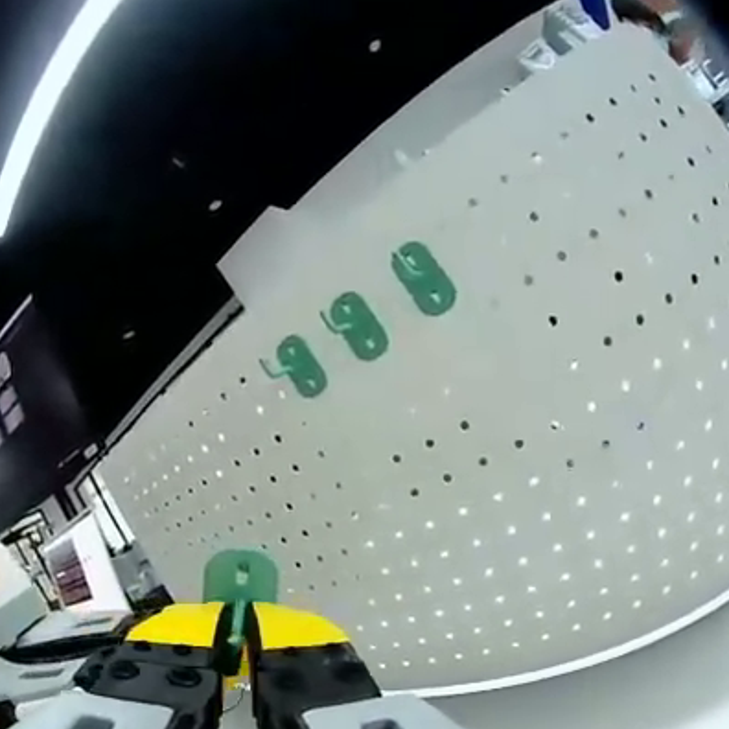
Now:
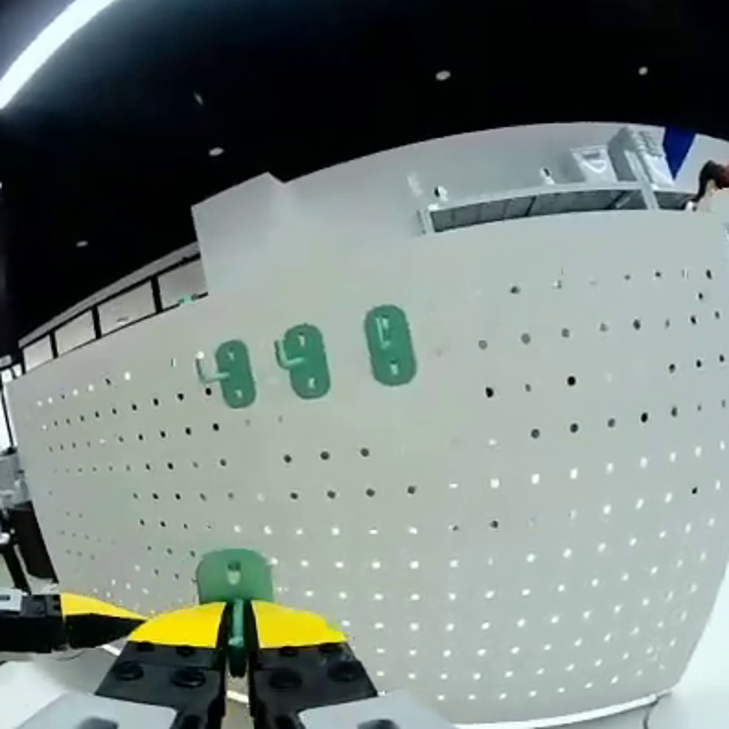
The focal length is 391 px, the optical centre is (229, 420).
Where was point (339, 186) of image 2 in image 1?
[339, 191]
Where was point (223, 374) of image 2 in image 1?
[289, 367]
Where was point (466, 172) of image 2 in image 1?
[441, 126]
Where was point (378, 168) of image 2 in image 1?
[364, 159]
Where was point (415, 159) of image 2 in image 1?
[389, 136]
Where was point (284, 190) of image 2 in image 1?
[291, 214]
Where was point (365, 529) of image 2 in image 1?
[473, 464]
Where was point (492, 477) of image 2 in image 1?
[567, 359]
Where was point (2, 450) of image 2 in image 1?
[118, 549]
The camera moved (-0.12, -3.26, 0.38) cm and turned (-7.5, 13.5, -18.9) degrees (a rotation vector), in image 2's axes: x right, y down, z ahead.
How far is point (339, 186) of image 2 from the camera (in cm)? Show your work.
Match in image 1: (339, 191)
Lens distortion: too large to triangulate
Estimated depth: about 238.2 cm
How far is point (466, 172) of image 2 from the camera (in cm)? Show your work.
Match in image 1: (441, 126)
Lens distortion: too large to triangulate
Estimated depth: about 187.1 cm
